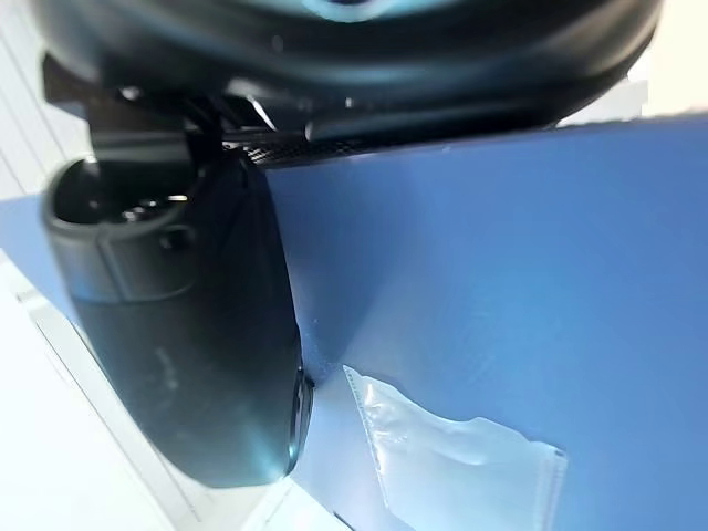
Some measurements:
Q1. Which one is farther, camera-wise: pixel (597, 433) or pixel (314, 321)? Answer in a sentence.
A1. The more distant is pixel (314, 321).

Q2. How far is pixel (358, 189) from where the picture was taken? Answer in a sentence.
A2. I'd say 6.9cm.

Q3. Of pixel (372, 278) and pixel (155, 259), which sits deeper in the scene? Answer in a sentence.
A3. That's pixel (372, 278).

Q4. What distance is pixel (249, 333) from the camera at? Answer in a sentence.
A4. Its depth is about 6.6cm.

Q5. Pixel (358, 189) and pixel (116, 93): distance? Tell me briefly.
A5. ~4.3cm

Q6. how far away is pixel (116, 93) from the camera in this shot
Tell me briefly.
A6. Maybe 5.1cm.

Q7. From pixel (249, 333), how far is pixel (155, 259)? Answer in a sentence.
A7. It's about 2.5cm.

